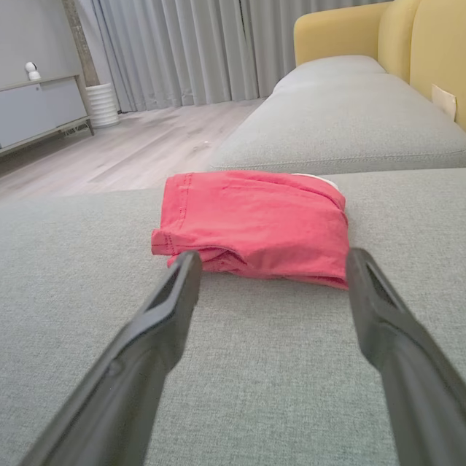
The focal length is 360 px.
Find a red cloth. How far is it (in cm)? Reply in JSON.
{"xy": [262, 222], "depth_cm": 26.7}
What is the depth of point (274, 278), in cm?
27.7
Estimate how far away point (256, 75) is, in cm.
371.7
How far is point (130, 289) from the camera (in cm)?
29.3
